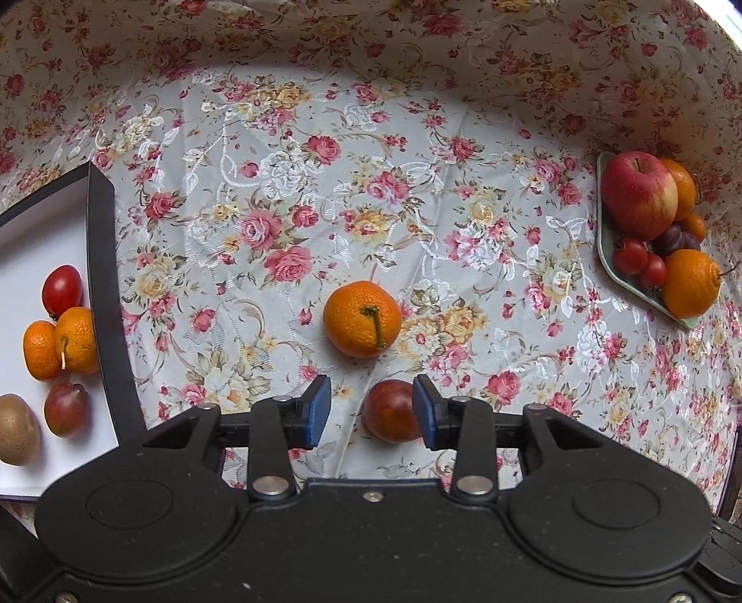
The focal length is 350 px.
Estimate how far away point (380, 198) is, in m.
0.230
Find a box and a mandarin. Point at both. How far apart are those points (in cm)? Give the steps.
Box: pixel (100, 279), depth ≈ 16.2 cm
Mandarin: pixel (363, 319), depth ≈ 18.1 cm
Gap in the image plane ≈ 16.3 cm
Depth gap = 18.1 − 16.2 = 1.9 cm
Straight-line distance = √(gap in the image plane² + depth gap²) = √(16.3² + 1.9²) = 16.4 cm
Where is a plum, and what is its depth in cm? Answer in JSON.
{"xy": [388, 411], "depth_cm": 17.5}
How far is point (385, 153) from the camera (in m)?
0.238
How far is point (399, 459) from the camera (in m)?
0.199
